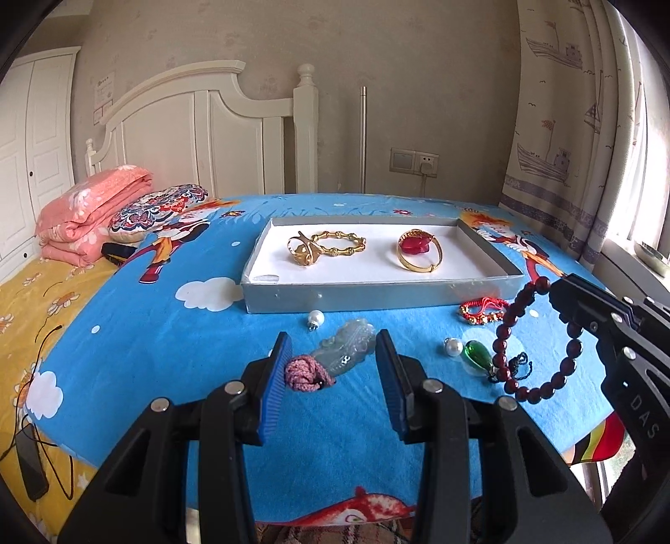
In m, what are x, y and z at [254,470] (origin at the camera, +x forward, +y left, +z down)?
(0.109, 0.044, 0.109)

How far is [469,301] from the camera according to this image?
23.4cm

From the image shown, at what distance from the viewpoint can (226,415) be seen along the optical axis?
0.062 metres

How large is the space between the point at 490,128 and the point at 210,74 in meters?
1.078

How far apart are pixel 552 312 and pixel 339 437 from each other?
0.894 feet

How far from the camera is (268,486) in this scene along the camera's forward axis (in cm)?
10.2

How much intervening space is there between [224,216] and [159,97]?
0.940 m

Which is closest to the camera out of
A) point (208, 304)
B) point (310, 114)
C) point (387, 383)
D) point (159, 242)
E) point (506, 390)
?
point (387, 383)

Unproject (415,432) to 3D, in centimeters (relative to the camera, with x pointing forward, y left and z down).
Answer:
(6.4, -2.4, 4.7)

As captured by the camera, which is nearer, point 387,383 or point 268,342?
point 387,383

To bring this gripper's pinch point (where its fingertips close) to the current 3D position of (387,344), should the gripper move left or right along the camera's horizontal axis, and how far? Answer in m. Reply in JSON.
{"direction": "right", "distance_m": 0.023}

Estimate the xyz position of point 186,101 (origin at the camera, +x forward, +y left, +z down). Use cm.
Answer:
(76.0, 61.0, -72.2)

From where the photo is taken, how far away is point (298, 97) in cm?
70.7

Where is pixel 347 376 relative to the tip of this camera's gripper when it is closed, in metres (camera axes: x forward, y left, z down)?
(0.040, -0.010, 0.036)

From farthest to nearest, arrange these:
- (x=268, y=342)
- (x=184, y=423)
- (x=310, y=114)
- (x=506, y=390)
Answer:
(x=310, y=114) → (x=268, y=342) → (x=506, y=390) → (x=184, y=423)

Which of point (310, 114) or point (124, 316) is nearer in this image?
point (124, 316)

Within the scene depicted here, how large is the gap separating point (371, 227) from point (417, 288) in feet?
0.538

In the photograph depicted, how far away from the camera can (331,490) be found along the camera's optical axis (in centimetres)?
10.2

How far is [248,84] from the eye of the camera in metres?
0.754

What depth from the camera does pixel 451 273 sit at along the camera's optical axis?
28.6 centimetres

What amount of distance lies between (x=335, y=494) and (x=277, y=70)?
109.0 cm

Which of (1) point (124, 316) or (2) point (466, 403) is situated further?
(1) point (124, 316)

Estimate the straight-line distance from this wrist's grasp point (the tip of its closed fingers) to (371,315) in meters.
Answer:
0.102

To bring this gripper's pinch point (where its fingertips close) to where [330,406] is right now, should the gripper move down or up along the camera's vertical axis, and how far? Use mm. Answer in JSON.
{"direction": "down", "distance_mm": 49}

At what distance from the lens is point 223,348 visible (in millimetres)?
188

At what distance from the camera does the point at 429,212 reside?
496 mm

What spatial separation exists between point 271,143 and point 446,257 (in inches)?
30.60
